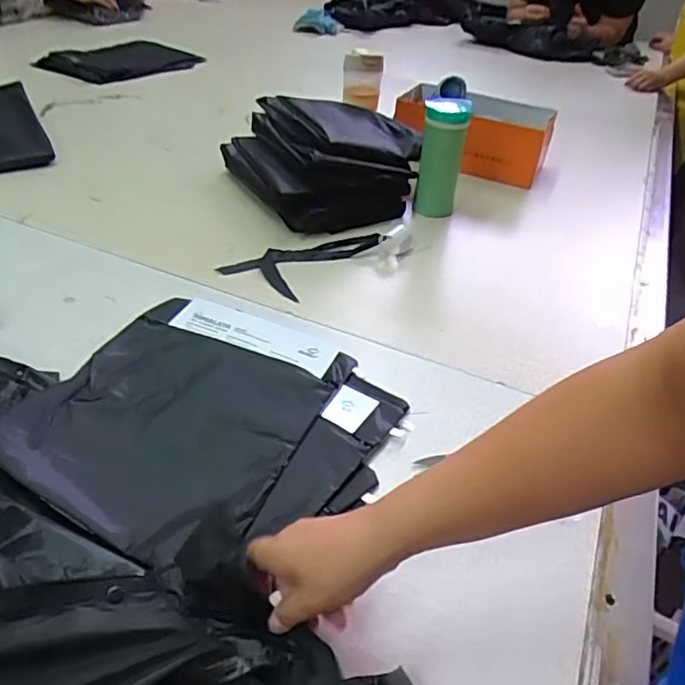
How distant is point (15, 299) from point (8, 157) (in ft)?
1.46

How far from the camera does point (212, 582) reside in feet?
1.43

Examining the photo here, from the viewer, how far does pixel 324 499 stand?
53.8cm

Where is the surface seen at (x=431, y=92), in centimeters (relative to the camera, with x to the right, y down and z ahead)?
(20.8, -58.6, 134.9)

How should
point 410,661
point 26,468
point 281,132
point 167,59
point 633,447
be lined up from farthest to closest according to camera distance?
1. point 167,59
2. point 281,132
3. point 26,468
4. point 410,661
5. point 633,447

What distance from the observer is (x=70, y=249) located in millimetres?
847

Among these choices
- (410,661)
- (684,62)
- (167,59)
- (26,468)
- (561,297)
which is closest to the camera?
(410,661)

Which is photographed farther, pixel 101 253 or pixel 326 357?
pixel 101 253

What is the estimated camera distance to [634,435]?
0.36 meters

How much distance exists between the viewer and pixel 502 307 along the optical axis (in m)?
1.02

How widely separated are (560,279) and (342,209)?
51.0 centimetres

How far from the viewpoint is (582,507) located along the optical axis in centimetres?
38.5

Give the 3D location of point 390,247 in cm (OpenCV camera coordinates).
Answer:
(7.7, -15.3, 92.1)

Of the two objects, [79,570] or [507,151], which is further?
[507,151]

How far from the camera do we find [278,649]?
0.41 metres

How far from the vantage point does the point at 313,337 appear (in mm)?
722

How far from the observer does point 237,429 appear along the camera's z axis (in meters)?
0.60

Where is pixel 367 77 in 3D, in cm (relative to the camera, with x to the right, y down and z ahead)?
(5.6, -58.0, 125.9)

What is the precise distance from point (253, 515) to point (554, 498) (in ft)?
0.88

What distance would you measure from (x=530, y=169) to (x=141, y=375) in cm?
97.1

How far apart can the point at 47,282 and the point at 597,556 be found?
74.0 centimetres

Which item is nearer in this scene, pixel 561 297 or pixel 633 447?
pixel 633 447

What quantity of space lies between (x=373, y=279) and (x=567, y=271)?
524mm
